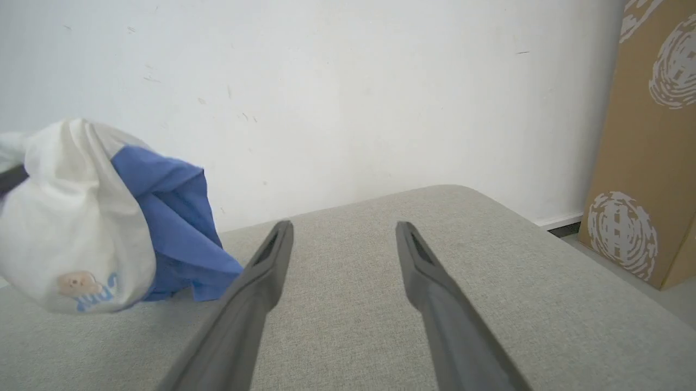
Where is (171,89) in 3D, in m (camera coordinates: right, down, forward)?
(-0.365, -0.221, 0.552)

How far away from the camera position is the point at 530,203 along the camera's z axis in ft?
2.637

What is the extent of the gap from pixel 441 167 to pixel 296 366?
601 millimetres

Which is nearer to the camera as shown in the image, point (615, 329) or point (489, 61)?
point (615, 329)

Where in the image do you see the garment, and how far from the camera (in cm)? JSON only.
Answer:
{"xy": [70, 222], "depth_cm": 18.0}

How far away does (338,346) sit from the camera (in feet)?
0.834

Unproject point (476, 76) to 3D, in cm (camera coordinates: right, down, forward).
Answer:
(30.8, -28.1, 62.6)

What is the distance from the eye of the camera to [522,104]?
2.205 feet

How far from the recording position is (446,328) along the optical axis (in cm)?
6.8

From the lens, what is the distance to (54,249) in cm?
17.5

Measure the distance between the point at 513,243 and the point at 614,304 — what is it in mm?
119

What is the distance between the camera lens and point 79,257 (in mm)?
182

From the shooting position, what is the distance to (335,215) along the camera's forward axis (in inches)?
20.07

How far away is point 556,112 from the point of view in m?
0.694

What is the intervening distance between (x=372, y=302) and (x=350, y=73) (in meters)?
0.484

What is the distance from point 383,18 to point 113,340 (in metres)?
0.688

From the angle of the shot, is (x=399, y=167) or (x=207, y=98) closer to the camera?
(x=207, y=98)

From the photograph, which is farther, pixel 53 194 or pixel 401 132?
pixel 401 132
